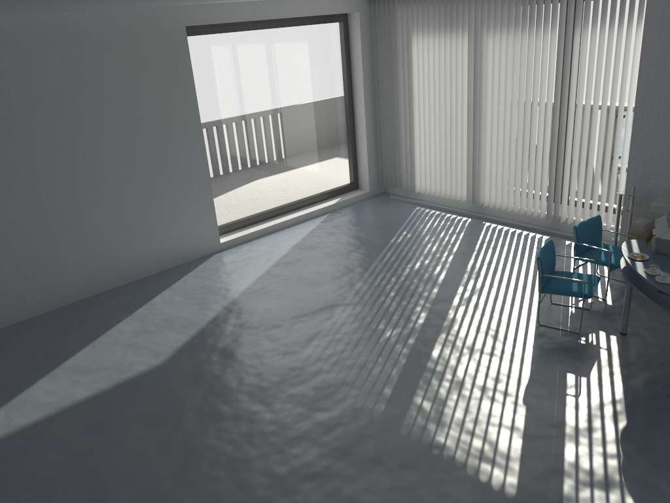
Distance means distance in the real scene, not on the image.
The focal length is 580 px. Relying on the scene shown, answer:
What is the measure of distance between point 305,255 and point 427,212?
2.30 meters

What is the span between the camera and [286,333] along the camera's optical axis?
5890 mm

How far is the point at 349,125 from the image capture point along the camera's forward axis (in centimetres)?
969

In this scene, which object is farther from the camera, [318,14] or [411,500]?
[318,14]

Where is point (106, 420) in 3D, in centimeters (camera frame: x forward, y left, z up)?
(479, 188, -140)

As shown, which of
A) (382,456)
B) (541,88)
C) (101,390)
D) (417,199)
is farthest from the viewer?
(417,199)

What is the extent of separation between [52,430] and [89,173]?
316 cm

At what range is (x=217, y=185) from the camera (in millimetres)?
8325

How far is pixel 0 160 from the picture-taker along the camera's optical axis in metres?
6.10

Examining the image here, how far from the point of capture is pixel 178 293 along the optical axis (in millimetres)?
6998

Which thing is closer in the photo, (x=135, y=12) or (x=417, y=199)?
(x=135, y=12)

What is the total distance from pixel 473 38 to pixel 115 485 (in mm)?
6914

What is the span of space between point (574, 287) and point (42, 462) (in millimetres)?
4770

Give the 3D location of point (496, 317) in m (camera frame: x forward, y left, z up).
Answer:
(5.86, -1.64, -0.67)

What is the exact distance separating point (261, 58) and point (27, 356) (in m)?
4.99

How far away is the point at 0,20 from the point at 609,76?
665cm

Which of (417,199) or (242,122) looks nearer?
(242,122)

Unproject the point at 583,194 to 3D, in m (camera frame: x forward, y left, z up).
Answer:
(7.94, -3.40, 0.78)

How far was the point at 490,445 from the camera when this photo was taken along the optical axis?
4.18 metres

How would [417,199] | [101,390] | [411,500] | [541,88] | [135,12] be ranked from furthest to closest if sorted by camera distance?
[417,199] → [541,88] → [135,12] → [101,390] → [411,500]

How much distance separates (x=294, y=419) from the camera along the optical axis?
462 cm

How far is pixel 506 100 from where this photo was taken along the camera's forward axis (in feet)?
25.5

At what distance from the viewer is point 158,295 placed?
6.97 metres
